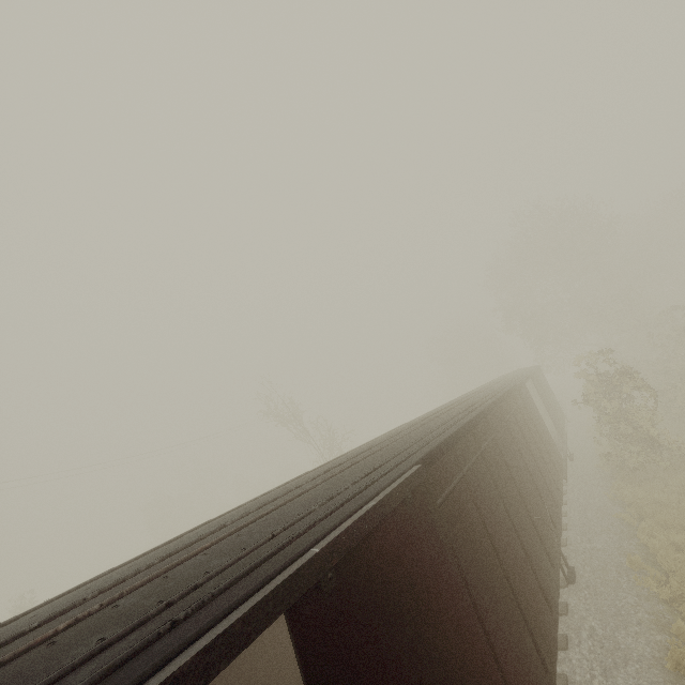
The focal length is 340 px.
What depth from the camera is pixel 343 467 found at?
499 centimetres

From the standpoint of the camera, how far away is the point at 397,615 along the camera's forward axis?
3.00 m

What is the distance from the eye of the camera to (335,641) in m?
2.42

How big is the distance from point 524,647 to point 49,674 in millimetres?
5496

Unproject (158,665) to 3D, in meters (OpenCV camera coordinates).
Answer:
(-0.87, 1.53, 1.62)

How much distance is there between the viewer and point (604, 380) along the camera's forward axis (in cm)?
1423

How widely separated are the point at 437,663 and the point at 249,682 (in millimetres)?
3425

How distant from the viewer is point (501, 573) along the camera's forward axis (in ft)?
16.5

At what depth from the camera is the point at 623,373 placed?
43.9 ft

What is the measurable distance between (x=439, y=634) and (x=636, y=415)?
46.3ft

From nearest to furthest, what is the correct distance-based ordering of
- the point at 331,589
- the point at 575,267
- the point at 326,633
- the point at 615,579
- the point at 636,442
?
the point at 326,633 → the point at 331,589 → the point at 615,579 → the point at 636,442 → the point at 575,267

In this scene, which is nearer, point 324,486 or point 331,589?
point 331,589

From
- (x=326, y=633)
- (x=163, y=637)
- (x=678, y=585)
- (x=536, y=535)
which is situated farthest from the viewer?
(x=678, y=585)

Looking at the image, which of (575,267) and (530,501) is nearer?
(530,501)

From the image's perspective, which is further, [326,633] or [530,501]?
[530,501]

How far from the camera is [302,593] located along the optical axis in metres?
2.22

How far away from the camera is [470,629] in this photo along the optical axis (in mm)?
3766

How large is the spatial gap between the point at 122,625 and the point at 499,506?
594cm

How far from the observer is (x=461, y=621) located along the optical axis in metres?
3.71

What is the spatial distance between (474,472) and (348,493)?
10.6 ft

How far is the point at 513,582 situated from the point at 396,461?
2847 mm
